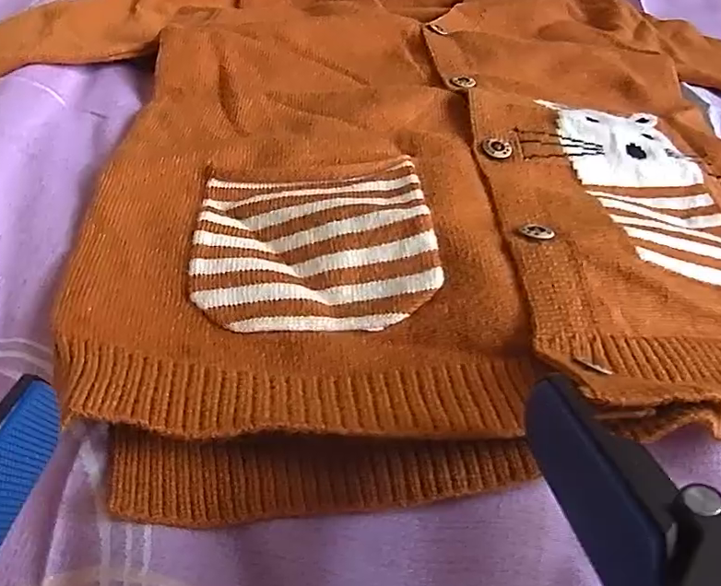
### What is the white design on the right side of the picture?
It is an animal's face with a black nose and whiskers.

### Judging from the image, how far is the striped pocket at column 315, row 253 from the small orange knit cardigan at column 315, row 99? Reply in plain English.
About 0.101m.

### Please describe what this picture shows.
An orange knitted cardigan with striped pockets and a white animal face lies on a purple patterned cloth, with the jaws of a gripper visible at the lower left and lower right.

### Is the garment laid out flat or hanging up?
Laid out flat

